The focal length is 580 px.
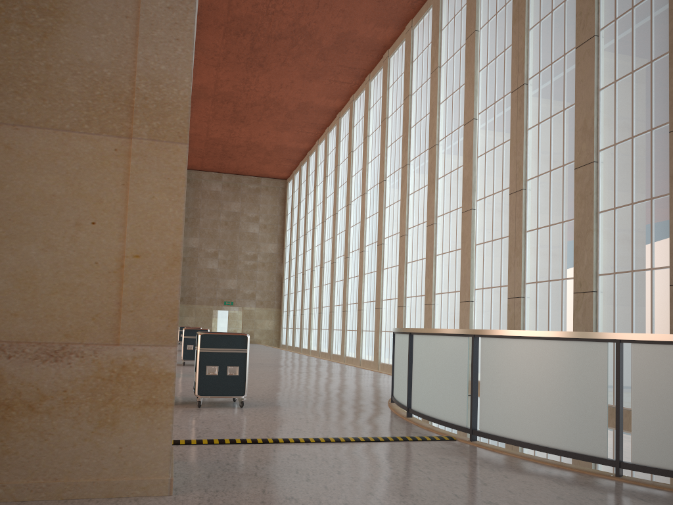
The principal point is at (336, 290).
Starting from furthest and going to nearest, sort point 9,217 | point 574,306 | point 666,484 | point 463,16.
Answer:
point 463,16 → point 574,306 → point 666,484 → point 9,217

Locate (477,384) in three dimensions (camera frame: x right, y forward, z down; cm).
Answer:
(222, 915, 147)

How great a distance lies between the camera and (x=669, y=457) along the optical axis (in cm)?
672

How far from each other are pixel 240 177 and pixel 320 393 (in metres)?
47.9

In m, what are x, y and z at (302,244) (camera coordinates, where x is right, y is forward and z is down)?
(-3.06, 52.56, -4.19)

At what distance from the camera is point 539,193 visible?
18.2 metres

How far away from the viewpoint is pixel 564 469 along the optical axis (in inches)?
293

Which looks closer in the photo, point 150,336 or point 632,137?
point 150,336

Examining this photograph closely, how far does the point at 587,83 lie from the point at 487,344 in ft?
35.1

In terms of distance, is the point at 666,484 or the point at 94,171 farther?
the point at 666,484

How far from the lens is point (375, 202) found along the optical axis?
3348 centimetres

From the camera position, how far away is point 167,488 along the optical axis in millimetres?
5698

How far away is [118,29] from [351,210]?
32.4 meters

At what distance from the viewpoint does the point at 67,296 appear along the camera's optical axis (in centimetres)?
561

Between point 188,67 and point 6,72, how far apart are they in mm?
1710

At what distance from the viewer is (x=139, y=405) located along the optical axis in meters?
5.70

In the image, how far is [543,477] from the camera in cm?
699

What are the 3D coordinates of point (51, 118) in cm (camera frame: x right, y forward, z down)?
(-277, 566, -167)

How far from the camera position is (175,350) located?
5819 millimetres

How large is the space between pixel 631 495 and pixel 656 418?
1.04 meters

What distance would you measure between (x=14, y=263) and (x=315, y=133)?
42.9 m

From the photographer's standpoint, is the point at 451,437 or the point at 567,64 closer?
the point at 451,437

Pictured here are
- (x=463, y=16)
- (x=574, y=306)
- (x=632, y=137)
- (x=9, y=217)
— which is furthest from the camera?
(x=463, y=16)
